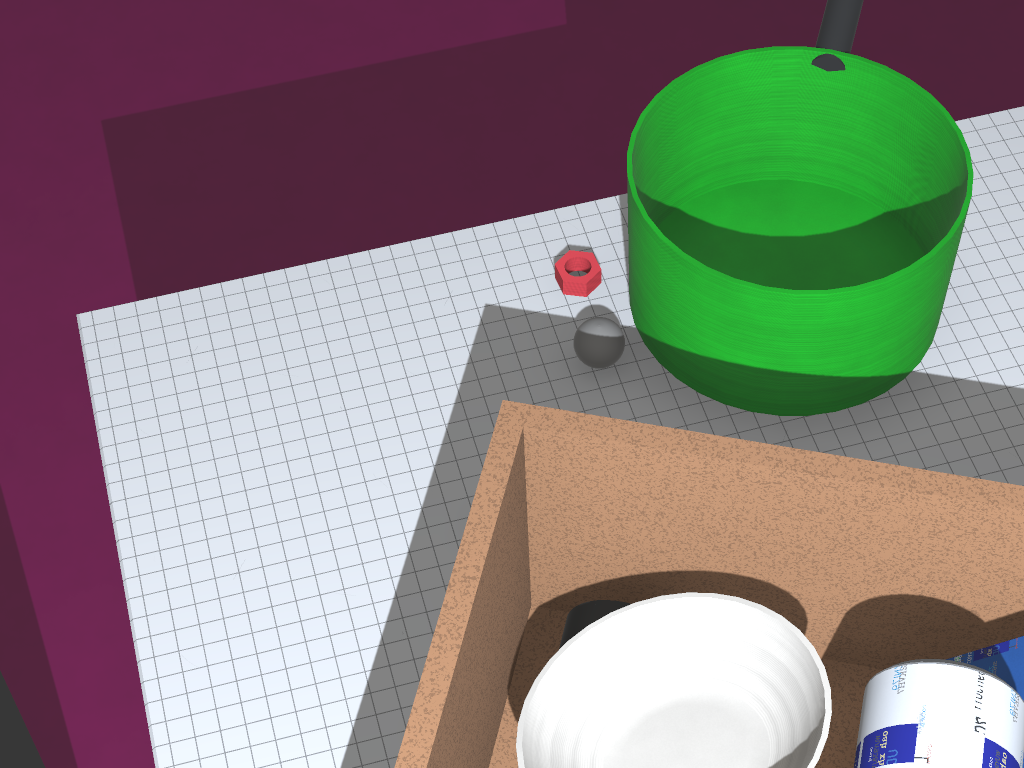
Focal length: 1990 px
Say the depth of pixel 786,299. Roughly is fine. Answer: About 1.1 m.
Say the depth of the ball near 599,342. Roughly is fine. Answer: About 1.2 m.
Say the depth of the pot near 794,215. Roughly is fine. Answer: About 1.3 m.
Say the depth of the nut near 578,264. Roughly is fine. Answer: About 1.3 m.
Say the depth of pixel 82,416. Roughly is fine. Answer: About 2.4 m.
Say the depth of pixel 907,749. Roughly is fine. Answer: About 0.9 m.
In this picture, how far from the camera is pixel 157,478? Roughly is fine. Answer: Somewhere near 1.2 m.
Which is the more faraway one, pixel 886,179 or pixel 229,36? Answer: That's pixel 229,36.
